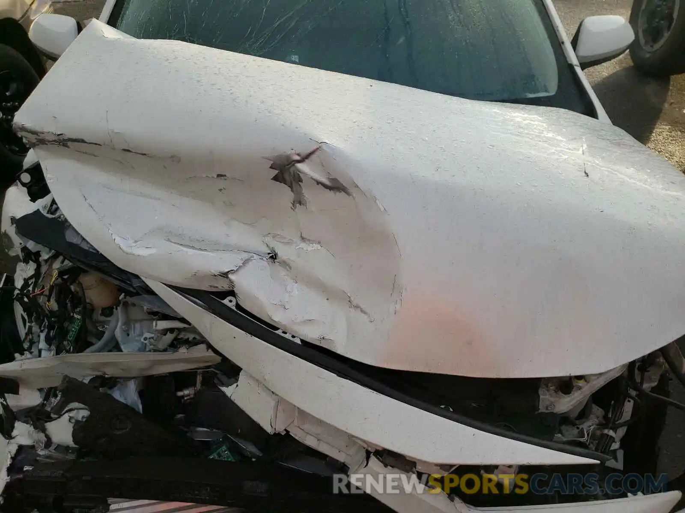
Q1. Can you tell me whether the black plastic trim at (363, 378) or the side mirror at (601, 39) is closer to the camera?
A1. the black plastic trim

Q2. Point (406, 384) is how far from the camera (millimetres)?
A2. 1559 mm

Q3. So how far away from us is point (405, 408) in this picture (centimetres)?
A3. 150.2 cm

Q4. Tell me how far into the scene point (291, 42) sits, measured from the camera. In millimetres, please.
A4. 1977 mm

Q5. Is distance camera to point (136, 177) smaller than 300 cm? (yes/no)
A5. yes

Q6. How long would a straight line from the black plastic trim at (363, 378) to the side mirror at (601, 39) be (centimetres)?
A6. 146.3 cm

